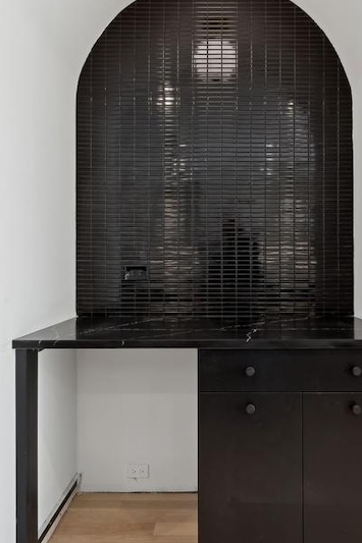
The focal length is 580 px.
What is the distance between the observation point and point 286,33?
275 cm

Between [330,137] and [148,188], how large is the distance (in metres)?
0.91

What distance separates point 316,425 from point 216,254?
1031mm

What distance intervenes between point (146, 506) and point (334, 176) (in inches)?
70.0

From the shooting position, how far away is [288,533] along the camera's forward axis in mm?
2053

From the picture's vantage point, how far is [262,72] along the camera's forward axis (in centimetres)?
277

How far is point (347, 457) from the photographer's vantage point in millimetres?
2031

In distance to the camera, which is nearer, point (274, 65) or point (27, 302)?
point (27, 302)

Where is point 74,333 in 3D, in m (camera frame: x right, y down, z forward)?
(-0.39, 0.23, 2.18)

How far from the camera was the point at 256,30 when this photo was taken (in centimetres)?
276

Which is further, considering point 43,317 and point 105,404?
point 105,404

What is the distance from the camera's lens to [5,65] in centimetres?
196

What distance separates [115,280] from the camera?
2.86m

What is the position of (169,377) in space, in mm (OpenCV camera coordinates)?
(-51, 510, 2841)

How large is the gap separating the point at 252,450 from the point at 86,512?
40.0 inches

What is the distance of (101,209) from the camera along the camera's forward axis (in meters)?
2.86

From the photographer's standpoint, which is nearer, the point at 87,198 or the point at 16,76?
the point at 16,76

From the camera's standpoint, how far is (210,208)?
9.18ft

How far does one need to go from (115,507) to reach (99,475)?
0.71ft

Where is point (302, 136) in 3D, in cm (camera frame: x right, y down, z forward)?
(58, -65, 276)

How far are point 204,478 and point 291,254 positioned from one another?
1.16 metres
